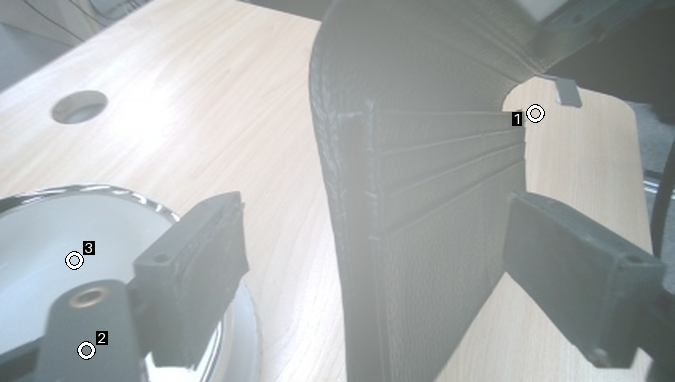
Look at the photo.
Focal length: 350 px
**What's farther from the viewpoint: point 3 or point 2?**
Point 3

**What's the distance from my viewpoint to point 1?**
Around 34.8 cm

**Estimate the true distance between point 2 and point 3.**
Around 14.1 cm

